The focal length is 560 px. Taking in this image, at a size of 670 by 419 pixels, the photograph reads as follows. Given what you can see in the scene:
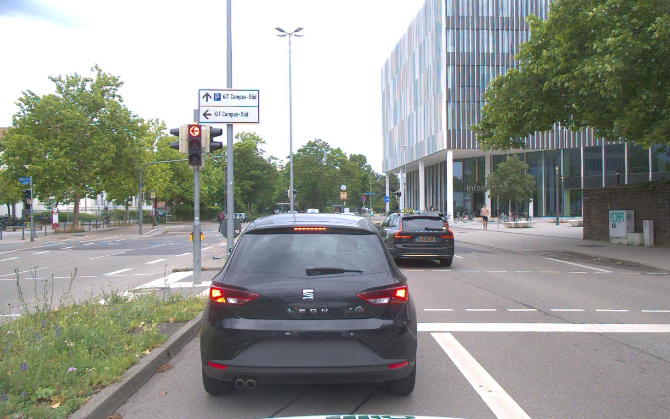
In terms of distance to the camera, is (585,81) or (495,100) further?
(495,100)

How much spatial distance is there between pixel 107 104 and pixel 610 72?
38.8 meters

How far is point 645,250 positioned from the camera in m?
20.1

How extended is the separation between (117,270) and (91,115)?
1283 inches

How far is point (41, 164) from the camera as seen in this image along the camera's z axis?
40057mm

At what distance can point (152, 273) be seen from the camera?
1495 cm

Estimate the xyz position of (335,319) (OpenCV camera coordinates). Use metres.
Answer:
(-0.04, 0.76, 3.98)

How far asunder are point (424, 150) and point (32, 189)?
4899 cm

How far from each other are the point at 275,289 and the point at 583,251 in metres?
19.2

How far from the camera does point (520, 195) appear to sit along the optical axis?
165 ft

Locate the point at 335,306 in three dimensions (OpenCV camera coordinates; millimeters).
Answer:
(-32, 682, 4029)

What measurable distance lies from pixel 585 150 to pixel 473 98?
1414 centimetres

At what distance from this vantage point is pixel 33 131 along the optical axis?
41.8m

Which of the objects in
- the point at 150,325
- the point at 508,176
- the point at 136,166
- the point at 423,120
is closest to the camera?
the point at 150,325

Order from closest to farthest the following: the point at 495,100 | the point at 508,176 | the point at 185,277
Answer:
the point at 185,277
the point at 495,100
the point at 508,176

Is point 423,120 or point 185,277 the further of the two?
point 423,120

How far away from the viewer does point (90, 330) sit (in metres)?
5.76

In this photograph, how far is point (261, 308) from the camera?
4.02 m

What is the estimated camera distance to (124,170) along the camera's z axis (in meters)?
47.6

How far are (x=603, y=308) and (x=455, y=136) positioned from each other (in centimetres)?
5893

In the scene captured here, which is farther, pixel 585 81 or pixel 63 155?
pixel 63 155

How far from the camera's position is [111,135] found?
42.8 meters

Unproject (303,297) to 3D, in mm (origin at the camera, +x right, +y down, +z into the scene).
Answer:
(-263, 616, 3992)
